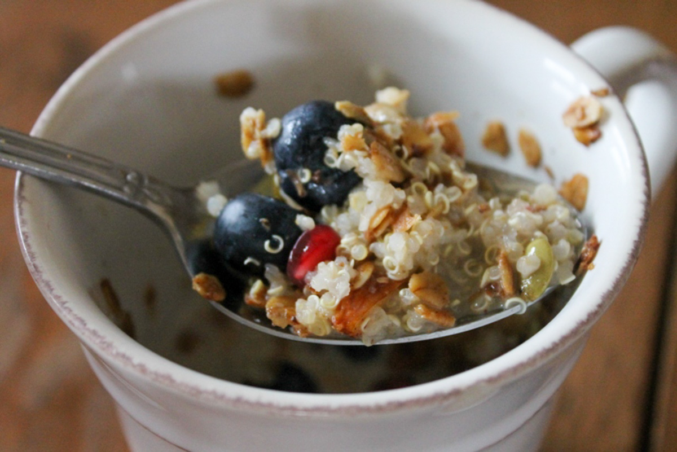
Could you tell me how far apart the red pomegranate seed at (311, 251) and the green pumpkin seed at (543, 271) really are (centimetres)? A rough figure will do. 4 centimetres
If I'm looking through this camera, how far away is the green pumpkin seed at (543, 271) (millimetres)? 167 millimetres
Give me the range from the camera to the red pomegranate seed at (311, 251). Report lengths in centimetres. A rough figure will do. 17 centimetres
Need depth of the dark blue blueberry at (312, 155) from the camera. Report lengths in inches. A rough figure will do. 7 inches
